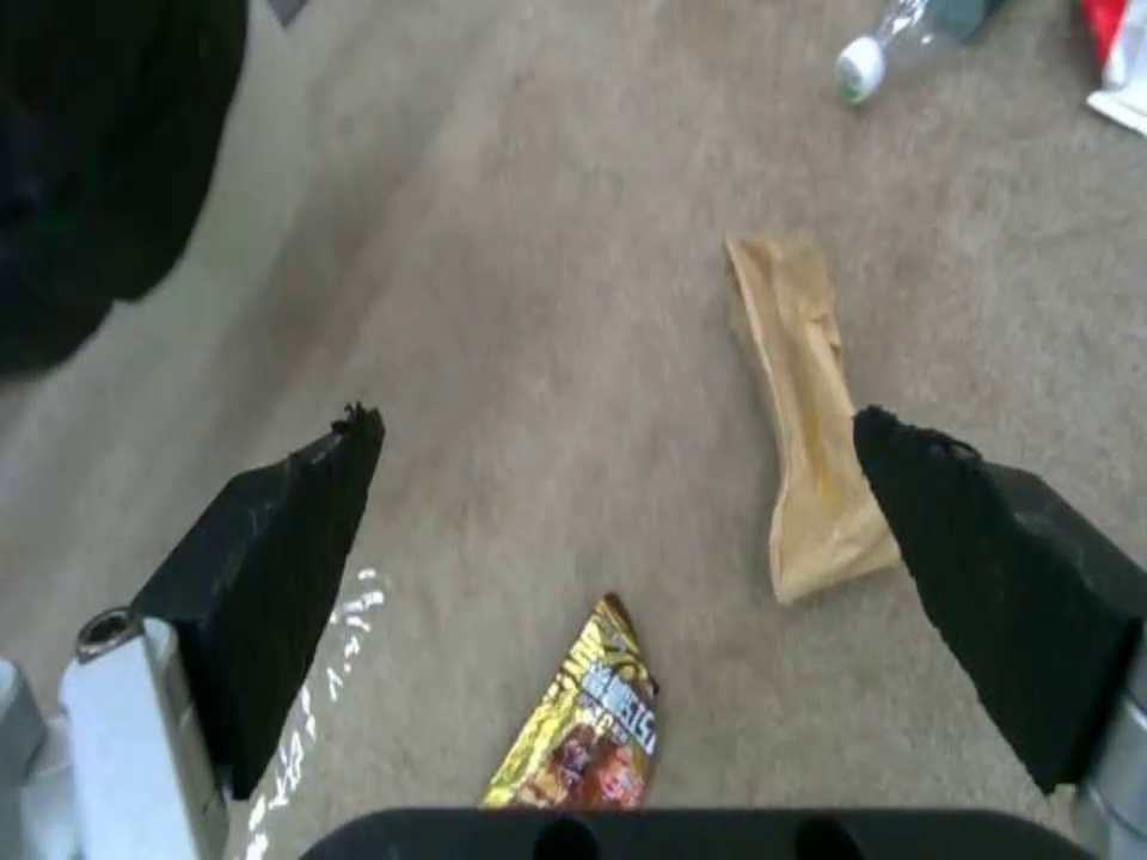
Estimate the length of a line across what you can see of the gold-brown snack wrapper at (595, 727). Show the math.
Physical size: about 7.1 cm
Edge pixels: (544, 697), (652, 762)
Apparent size = sqrt((652 - 544)^2 + (762 - 697)^2) = 126 px
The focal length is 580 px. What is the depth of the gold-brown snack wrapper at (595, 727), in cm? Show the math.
Distance from the camera = focal length * physical size / apparent size = 580 * 7.1 / 126 = 32.7 cm
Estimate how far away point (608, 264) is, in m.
0.471
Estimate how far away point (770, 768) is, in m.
0.326
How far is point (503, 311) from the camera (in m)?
0.484
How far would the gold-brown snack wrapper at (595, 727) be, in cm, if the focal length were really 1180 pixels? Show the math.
Distance from the camera = focal length * physical size / apparent size = 1180 * 7.1 / 126 = 66.5 cm
